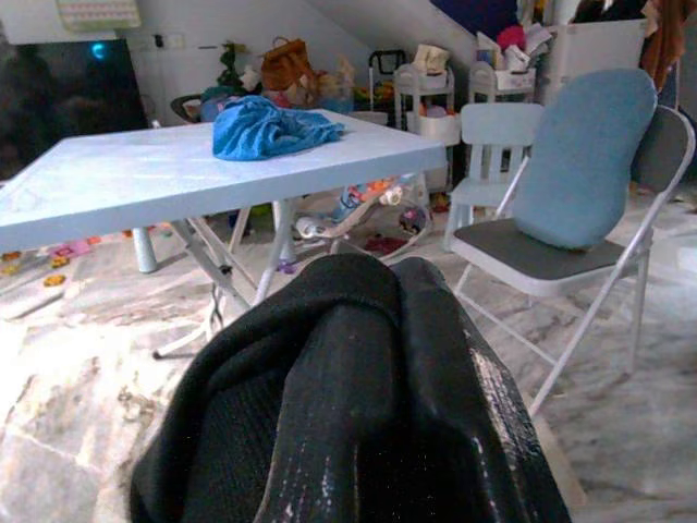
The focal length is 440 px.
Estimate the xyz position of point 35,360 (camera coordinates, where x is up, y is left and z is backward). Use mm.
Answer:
(-337, 1029, -1447)

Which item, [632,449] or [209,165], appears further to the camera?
[632,449]

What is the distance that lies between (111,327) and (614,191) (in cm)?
163.4

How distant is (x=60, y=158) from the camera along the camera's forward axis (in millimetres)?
934

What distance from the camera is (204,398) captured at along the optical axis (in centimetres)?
8.4

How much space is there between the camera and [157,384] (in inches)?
51.54

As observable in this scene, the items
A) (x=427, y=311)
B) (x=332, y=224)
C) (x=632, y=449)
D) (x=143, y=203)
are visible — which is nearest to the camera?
(x=427, y=311)

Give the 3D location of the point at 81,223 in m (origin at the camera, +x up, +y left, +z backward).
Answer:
(0.047, 0.374, -0.616)

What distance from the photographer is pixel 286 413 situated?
6.4 centimetres

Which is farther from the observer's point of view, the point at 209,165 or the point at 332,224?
the point at 332,224

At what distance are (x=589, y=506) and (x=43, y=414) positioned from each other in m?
1.387

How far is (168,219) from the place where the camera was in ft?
2.151

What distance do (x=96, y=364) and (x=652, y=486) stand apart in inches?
60.68

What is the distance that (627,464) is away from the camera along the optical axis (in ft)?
3.254

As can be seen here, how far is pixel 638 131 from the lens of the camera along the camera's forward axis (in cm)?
101.3

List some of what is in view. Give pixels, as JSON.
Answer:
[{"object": "black cloth", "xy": [273, 426]}]

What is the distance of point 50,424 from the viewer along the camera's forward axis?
3.895ft

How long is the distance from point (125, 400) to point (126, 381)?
8.5cm
